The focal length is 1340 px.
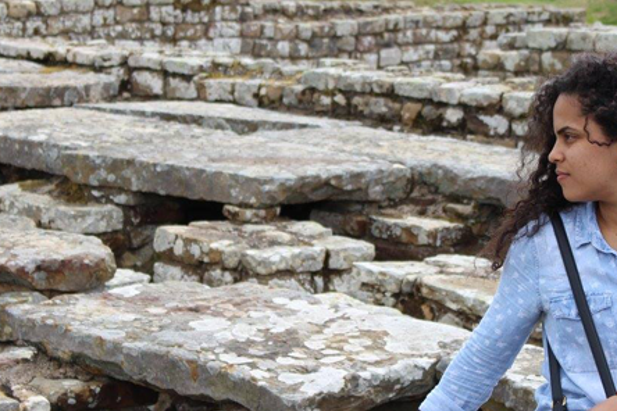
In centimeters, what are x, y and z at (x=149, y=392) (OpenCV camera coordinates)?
(-63, 74, 539)

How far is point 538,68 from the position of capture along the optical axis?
14.2m

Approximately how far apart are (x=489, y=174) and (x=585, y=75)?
4353 millimetres

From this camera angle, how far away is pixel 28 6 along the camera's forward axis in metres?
15.3

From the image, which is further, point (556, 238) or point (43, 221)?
point (43, 221)

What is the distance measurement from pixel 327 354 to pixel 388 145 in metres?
3.81

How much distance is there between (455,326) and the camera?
586 cm

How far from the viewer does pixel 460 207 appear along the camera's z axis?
7807mm

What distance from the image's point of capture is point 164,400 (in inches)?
208

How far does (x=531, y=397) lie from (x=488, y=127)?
5555 millimetres

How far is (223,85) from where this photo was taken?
1135cm

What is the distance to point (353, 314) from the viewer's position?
560 cm

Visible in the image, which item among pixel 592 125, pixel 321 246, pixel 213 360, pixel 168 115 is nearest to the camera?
pixel 592 125

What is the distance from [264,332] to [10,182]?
3990mm

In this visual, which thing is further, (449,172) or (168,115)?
(168,115)

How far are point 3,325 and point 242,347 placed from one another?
138 cm

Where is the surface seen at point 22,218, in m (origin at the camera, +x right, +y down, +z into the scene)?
(-1.53, 0.07, 7.26)

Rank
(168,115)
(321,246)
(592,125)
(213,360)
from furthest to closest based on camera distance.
1. (168,115)
2. (321,246)
3. (213,360)
4. (592,125)

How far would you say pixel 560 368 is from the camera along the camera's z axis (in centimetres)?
347

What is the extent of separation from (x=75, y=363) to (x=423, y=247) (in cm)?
271

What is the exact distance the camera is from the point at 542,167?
3577 millimetres

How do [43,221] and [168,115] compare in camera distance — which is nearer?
[43,221]

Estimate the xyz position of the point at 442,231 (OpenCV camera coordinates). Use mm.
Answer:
(755, 145, 7557)
